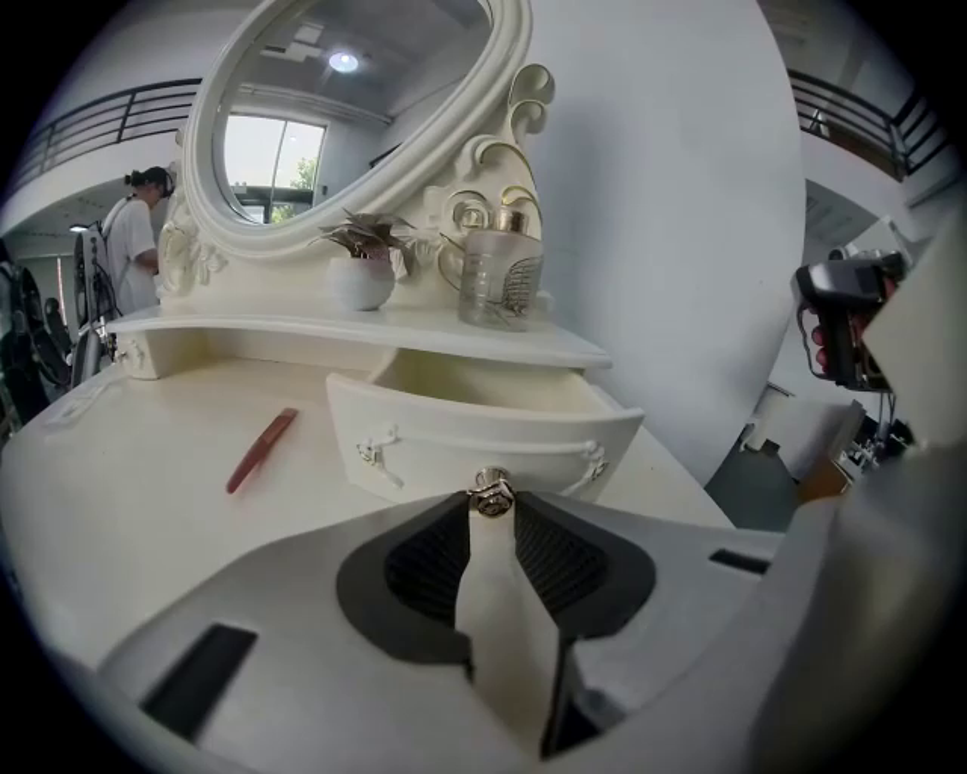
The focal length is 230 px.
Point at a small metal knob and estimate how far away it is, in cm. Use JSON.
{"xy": [488, 492], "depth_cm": 9.7}
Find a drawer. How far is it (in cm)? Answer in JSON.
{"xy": [452, 430], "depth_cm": 10.1}
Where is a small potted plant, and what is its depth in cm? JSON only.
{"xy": [358, 272], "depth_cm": 15.7}
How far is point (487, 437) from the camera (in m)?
0.103
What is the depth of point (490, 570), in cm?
9.6
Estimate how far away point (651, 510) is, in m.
0.139
